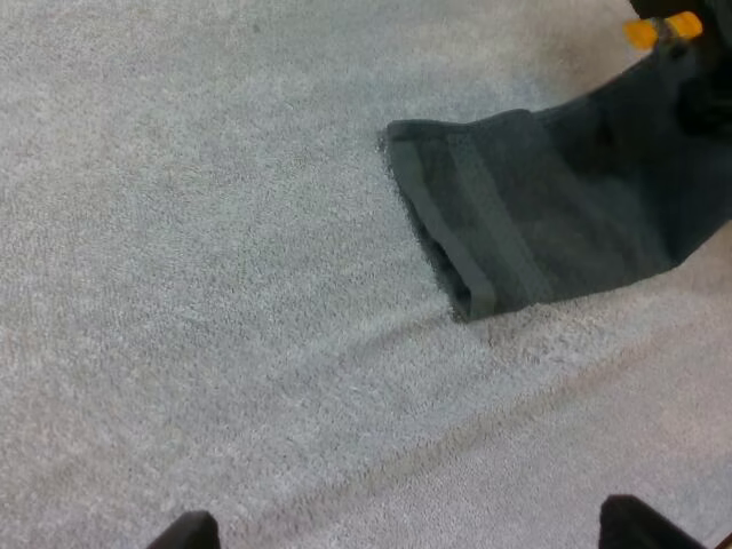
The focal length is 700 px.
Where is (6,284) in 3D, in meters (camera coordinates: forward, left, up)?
(0.293, 0.157, 0.001)

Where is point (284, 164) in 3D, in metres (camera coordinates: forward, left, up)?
(0.387, 0.054, 0.068)

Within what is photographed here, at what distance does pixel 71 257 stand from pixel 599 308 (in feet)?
1.011

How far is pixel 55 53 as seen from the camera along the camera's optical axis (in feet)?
1.173

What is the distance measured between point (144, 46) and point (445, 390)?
0.814 feet

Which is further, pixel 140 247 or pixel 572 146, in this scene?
pixel 572 146

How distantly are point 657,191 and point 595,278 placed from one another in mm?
97

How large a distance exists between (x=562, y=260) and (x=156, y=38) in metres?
0.273

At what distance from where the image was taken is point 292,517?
305 mm

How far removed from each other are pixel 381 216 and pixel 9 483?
226 millimetres

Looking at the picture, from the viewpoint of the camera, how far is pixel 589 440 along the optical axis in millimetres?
397

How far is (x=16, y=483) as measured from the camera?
0.868 feet

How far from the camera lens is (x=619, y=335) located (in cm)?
44.2

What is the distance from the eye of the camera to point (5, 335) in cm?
28.3

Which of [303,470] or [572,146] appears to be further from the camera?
[572,146]

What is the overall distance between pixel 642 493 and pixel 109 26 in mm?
393

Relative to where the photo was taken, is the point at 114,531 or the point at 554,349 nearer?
the point at 114,531

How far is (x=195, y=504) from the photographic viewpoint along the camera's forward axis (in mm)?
289

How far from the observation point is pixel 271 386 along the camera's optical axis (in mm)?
325

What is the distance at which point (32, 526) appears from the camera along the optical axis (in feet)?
0.857

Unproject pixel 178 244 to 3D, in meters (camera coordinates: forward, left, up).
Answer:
(0.336, 0.098, 0.021)
